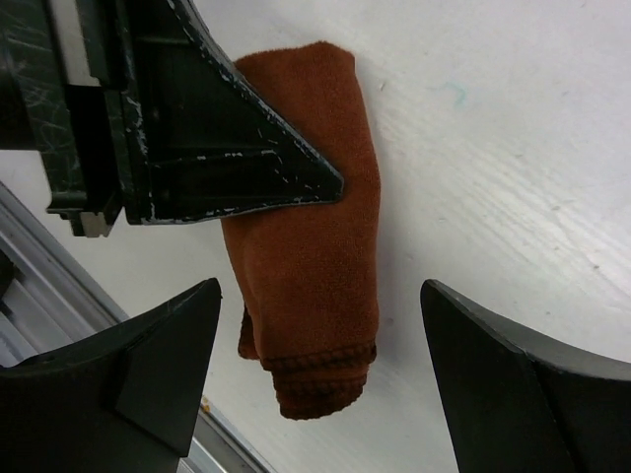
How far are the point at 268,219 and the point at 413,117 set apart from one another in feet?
0.313

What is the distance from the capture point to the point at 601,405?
0.172 feet

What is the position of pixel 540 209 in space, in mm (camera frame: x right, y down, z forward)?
(104, -16, 184)

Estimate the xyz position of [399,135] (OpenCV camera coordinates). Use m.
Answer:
(0.040, -0.056, 0.202)

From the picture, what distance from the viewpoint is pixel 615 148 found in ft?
0.570

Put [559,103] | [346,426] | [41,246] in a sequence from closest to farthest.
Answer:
[559,103]
[346,426]
[41,246]

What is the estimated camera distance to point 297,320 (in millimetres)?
159

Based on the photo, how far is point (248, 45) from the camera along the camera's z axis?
8.91 inches

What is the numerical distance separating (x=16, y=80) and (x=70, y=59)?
0.018 meters

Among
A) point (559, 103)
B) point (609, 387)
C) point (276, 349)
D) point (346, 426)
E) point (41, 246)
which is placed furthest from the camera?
point (41, 246)

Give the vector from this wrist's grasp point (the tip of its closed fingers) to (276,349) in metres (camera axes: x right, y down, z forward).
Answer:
(-0.018, 0.025, 0.008)

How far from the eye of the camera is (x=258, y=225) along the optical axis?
0.165 meters

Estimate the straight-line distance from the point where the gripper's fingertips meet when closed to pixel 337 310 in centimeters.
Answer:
1.7

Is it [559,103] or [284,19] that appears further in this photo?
[284,19]

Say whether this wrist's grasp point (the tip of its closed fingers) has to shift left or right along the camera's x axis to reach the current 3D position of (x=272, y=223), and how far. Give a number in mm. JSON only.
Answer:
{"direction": "left", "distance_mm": 20}

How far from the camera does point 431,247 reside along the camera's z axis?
19.9 cm

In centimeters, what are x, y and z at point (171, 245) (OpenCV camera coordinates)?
(-9.7, 0.2, 24.6)

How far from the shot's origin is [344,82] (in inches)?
6.79

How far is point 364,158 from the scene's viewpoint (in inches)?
6.87

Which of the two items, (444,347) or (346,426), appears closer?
(444,347)

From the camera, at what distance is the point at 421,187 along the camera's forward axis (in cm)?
20.0

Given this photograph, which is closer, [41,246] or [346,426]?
[346,426]

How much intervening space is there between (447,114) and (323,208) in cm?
8.4

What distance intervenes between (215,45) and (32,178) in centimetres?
23.0

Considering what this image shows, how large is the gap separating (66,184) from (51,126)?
17 mm

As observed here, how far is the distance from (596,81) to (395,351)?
0.160 m

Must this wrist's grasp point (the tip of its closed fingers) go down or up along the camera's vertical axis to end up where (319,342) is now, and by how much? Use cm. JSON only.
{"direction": "down", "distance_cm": 2.3}
